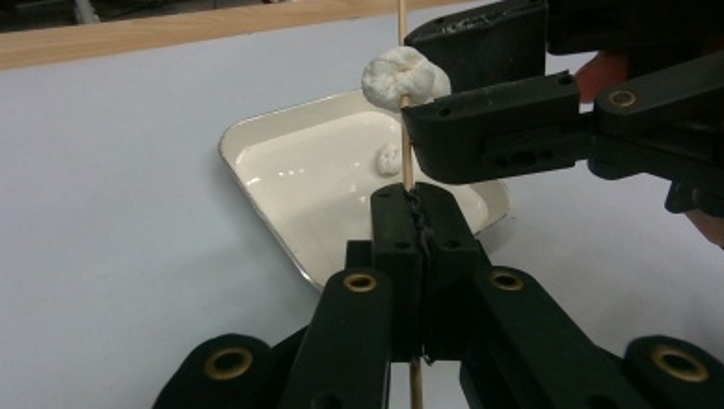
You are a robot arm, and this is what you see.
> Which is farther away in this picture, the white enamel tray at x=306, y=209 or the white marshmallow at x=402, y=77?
Comparing the white marshmallow at x=402, y=77 and the white enamel tray at x=306, y=209, the more distant object is the white enamel tray.
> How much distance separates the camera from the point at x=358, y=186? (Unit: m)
Measured from the camera, the point at x=358, y=186 is 0.269 m away.
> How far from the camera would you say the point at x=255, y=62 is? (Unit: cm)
From the viewpoint of this photo, the point at x=255, y=62 is 35.5 cm away.
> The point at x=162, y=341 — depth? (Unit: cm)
The point at x=162, y=341 appears at a camera distance of 18.8 cm.
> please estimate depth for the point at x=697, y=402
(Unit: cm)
From the lens, the point at x=697, y=402 is about 4.9 cm away.
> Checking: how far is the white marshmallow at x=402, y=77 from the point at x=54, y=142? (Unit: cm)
The white marshmallow at x=402, y=77 and the point at x=54, y=142 are 25.3 cm apart.
